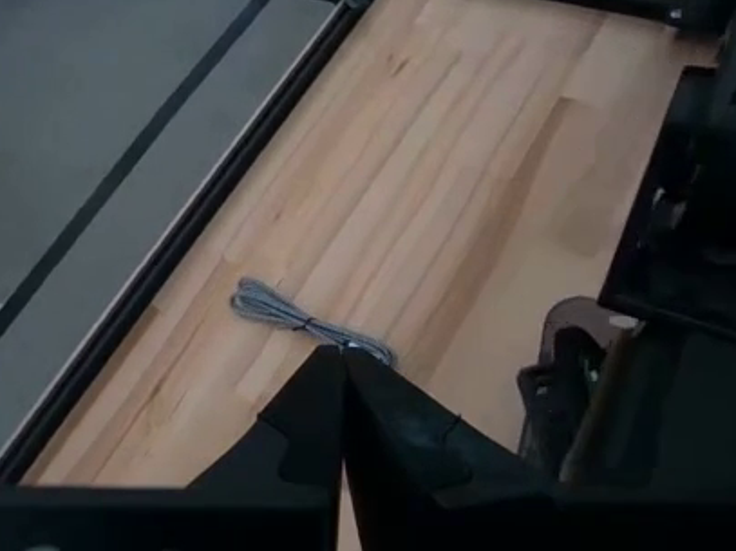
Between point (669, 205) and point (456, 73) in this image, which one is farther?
point (456, 73)

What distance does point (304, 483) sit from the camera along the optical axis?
0.196 ft

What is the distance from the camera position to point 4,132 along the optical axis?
6.454 feet

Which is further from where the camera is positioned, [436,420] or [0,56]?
[0,56]

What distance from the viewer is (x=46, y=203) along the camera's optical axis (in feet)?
5.842

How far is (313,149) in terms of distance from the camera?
2.014 feet

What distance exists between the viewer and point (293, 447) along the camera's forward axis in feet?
0.219

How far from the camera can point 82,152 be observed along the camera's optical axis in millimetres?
1848

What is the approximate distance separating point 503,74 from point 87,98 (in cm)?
180.4

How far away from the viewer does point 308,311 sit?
532 millimetres

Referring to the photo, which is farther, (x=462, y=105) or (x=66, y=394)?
(x=462, y=105)

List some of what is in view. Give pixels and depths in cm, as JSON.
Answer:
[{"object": "wood table", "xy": [474, 147], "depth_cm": 57.9}]

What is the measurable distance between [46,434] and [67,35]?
2.128 metres

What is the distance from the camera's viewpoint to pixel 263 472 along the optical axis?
0.061 m

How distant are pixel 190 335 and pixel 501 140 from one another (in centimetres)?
35.0

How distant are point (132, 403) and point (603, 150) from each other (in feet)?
1.598

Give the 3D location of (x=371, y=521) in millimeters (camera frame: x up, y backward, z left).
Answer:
(-36, -86, 0)

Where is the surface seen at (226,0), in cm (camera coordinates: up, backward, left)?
(98.3, -204.2, 50.5)
